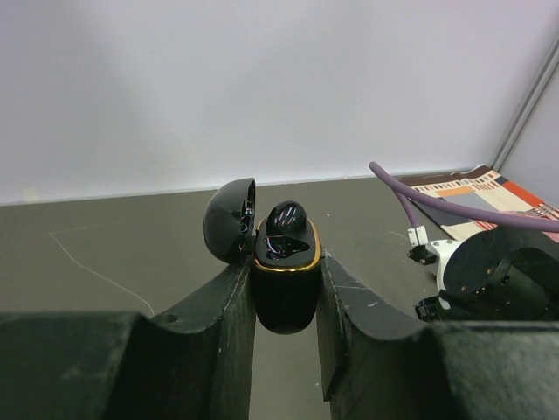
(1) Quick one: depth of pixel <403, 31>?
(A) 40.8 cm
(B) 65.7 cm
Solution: B
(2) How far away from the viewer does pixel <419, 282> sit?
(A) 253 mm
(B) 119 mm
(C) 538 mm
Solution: C
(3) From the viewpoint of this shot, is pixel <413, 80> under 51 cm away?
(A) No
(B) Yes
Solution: A
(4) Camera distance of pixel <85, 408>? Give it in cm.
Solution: 3.0 cm
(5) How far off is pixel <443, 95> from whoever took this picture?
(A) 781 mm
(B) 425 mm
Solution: A
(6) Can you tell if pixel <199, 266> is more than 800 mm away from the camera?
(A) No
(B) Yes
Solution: A
